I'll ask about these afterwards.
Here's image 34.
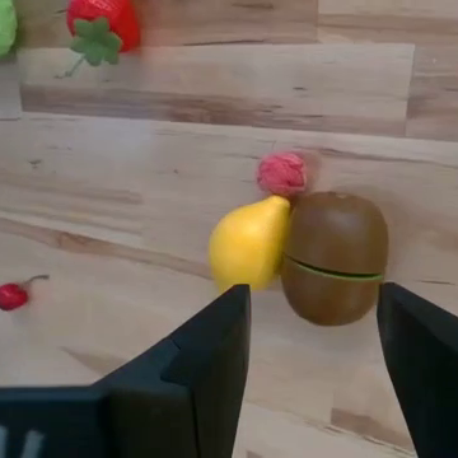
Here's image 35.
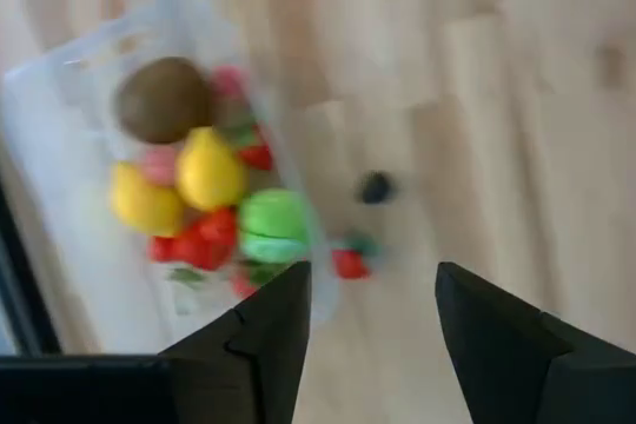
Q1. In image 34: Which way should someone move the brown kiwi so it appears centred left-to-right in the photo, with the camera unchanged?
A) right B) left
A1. B

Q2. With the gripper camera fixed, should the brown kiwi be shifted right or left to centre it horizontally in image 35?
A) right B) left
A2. A

